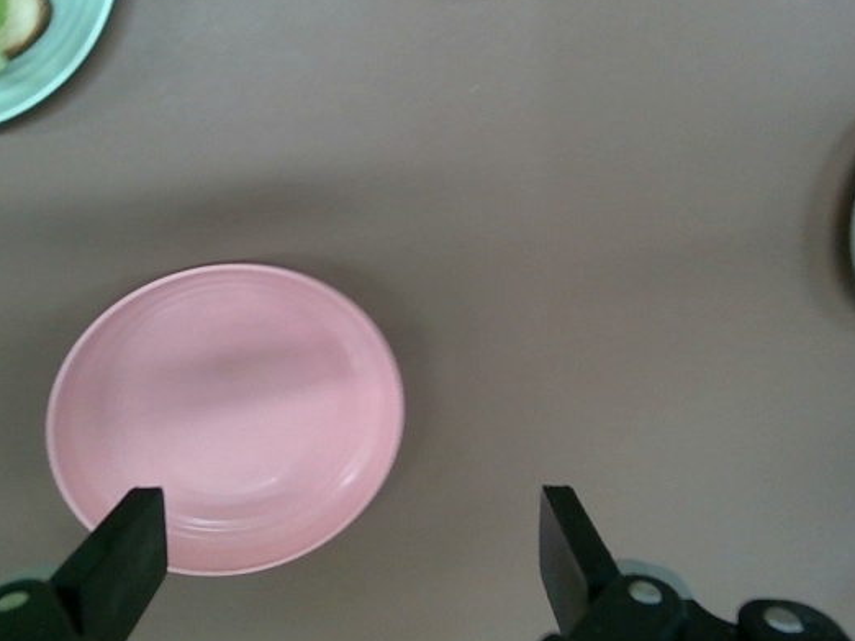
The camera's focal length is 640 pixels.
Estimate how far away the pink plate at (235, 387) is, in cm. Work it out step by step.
Physical span: about 19.8 cm
Edge pixels: (79, 339), (374, 493)
Span in pixels = sqrt((374 - 79)^2 + (493 - 339)^2) = 333 px
Depth = focal length * physical span / span in pixels = 640 * 19.8 / 333 = 38.1 cm
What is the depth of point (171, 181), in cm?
34.9
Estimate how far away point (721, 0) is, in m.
0.407
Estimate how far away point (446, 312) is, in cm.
41.0
